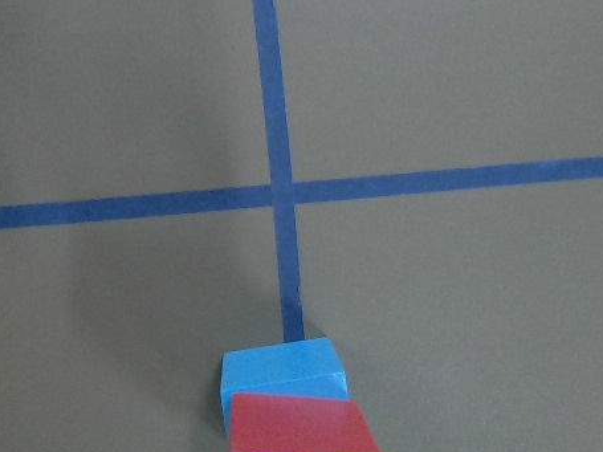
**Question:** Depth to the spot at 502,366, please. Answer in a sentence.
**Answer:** The spot at 502,366 appears at a camera distance of 30.2cm.

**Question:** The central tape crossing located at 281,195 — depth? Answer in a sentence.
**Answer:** Looking through the camera, the central tape crossing located at 281,195 is about 28.1cm away.

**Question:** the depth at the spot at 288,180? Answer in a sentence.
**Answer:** The z-distance from the camera to the spot at 288,180 is 28.0cm.

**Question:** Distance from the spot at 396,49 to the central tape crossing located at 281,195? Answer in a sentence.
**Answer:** From the central tape crossing located at 281,195 to the spot at 396,49 it is 8.4cm.

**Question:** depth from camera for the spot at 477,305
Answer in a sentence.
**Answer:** The distance from the camera to the spot at 477,305 is 29.7cm.

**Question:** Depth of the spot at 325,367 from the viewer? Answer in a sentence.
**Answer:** The range from the camera to the spot at 325,367 is 25.0cm.

